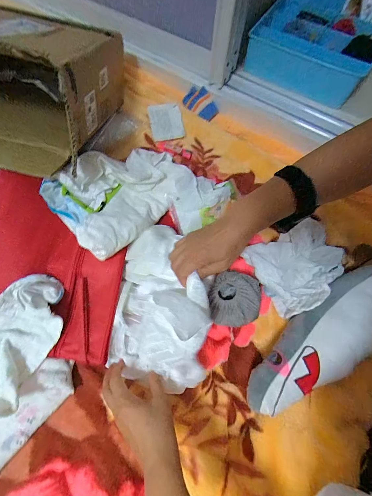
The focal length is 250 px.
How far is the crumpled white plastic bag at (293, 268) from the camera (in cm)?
43.5
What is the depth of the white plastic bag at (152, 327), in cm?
36.0
